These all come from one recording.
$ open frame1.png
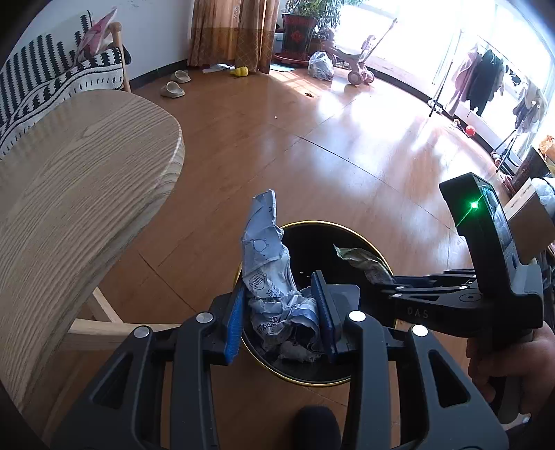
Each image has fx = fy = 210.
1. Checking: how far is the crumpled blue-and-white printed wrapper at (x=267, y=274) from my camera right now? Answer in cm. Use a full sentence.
Along the camera's viewing axis, the crumpled blue-and-white printed wrapper at (x=267, y=274) is 10.3 cm out.
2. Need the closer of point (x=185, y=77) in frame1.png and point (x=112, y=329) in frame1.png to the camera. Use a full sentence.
Of the two, point (x=185, y=77) in frame1.png and point (x=112, y=329) in frame1.png, the one nearest the camera is point (x=112, y=329) in frame1.png.
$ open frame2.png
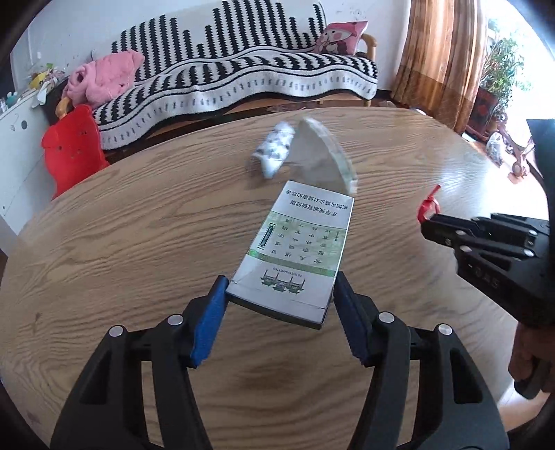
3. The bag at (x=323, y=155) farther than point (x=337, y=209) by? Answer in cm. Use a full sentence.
Behind point (x=337, y=209), at a greater camera distance, sits the bag at (x=323, y=155), by 3.2 cm.
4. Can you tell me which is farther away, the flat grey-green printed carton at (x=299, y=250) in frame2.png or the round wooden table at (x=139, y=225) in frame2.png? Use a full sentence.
Between the round wooden table at (x=139, y=225) in frame2.png and the flat grey-green printed carton at (x=299, y=250) in frame2.png, the one that lies farther from the camera is the round wooden table.
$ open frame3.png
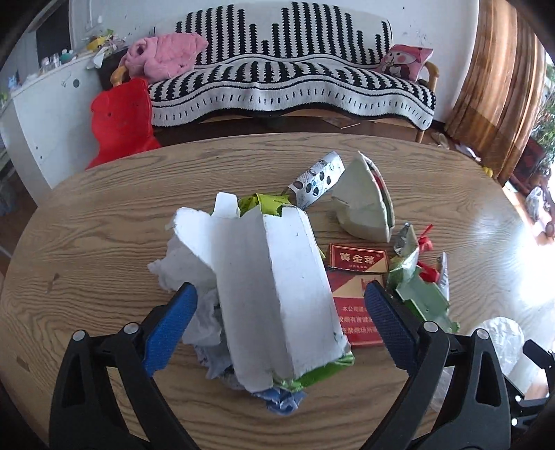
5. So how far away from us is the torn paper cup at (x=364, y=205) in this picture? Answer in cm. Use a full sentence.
The camera sees the torn paper cup at (x=364, y=205) at a depth of 18.0 cm.
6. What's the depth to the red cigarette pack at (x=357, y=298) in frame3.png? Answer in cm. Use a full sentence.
The red cigarette pack at (x=357, y=298) in frame3.png is at a depth of 15.0 cm.
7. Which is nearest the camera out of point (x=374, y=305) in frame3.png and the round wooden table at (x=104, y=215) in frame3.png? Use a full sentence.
The nearer to the camera, of point (x=374, y=305) in frame3.png and the round wooden table at (x=104, y=215) in frame3.png, is point (x=374, y=305) in frame3.png.
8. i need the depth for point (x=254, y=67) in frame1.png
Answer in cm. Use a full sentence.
The estimated depth of point (x=254, y=67) in frame1.png from the camera is 136.1 cm.
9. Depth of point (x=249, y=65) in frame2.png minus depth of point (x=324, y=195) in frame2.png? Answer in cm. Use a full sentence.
The distance from the camera to point (x=249, y=65) in frame2.png minus the distance to point (x=324, y=195) in frame2.png comes out to 54.4 cm.
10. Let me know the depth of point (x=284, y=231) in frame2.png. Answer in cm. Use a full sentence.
Point (x=284, y=231) in frame2.png sits 13.4 cm from the camera.
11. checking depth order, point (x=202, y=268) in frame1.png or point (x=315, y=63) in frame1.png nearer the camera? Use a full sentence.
Looking at point (x=202, y=268) in frame1.png and point (x=315, y=63) in frame1.png, what sits nearer the lens is point (x=202, y=268) in frame1.png.
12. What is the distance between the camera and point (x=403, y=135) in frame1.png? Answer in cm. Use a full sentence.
The image puts point (x=403, y=135) in frame1.png at a depth of 113.0 cm.
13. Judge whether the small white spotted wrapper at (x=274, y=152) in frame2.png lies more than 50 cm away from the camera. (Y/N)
N
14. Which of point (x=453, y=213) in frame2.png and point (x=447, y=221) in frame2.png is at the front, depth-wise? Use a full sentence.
Comparing point (x=453, y=213) in frame2.png with point (x=447, y=221) in frame2.png, the nearer to the camera is point (x=447, y=221) in frame2.png.
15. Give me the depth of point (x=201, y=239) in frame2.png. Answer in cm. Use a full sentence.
The z-distance from the camera to point (x=201, y=239) in frame2.png is 19.0 cm.
